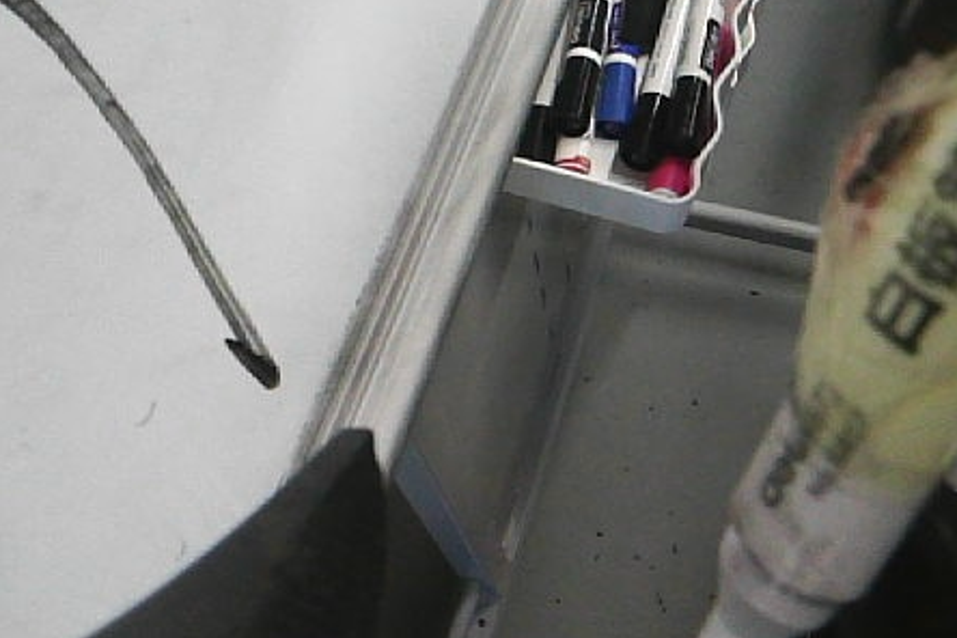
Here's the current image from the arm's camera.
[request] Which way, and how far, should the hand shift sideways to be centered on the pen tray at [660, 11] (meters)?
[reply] About 0.026 meters to the right, I think.
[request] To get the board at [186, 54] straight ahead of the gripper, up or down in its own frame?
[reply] Shift up.
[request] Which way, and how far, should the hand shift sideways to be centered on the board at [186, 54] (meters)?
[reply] About 0.080 meters to the left, I think.
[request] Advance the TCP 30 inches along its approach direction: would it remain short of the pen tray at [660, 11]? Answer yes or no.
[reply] No.
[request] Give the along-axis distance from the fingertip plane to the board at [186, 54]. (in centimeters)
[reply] 10.5 centimeters forward.
